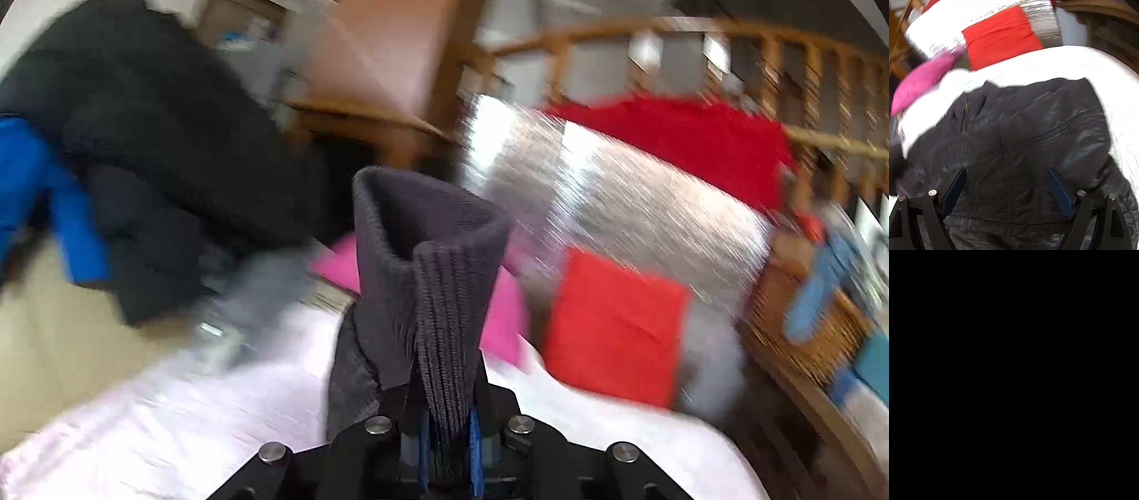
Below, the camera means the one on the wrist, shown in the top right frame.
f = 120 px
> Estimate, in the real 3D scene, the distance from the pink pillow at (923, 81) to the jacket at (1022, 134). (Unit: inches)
18.7 inches
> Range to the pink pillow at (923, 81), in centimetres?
36.6 centimetres
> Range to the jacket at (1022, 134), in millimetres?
165 millimetres
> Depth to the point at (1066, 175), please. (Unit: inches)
4.2 inches
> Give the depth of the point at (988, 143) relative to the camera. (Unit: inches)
7.1 inches
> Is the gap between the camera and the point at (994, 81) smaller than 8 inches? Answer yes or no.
no
